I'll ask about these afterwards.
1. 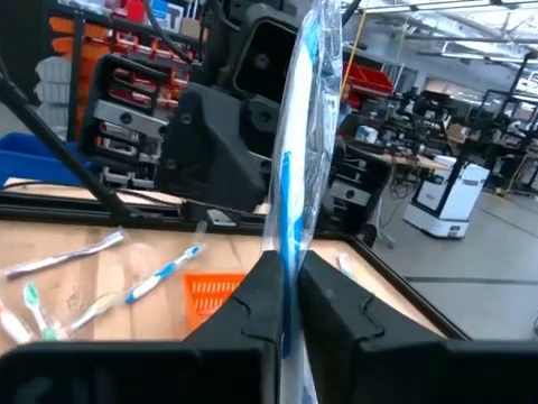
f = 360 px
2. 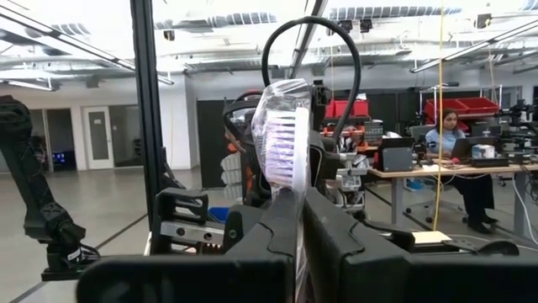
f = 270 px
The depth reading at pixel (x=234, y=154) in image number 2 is 268 centimetres.
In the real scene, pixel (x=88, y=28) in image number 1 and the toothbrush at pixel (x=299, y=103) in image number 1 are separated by 257 centimetres, point to point.
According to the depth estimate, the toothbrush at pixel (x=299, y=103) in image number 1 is 12 centimetres from the camera.
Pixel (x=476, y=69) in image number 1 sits 510 centimetres from the camera.
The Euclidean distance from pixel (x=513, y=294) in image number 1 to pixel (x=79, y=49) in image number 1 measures 361 centimetres.
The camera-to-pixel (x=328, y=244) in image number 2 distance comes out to 7 centimetres.
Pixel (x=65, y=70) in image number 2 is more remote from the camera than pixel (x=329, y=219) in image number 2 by 453 centimetres.
